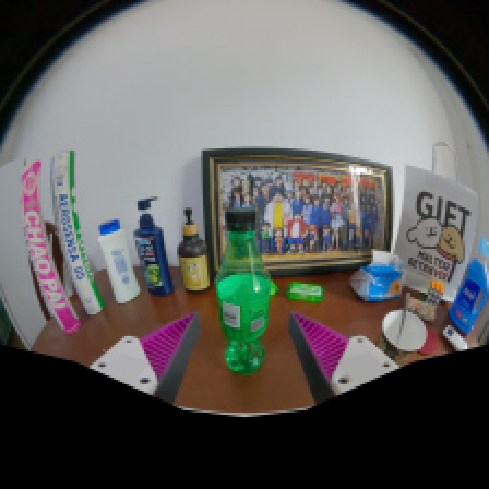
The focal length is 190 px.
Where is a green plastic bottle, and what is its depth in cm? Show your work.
Pixel: (241, 280)
Edges: (217, 290), (269, 290)
Span in pixels = 269 − 217 = 52 px
Physical span ≈ 5.6 cm
Depth = focal length × physical span / span in pixels = 190 × 5.6 / 52 = 20.5 cm
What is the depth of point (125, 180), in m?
0.511
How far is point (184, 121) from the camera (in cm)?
46.8
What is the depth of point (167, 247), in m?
0.593
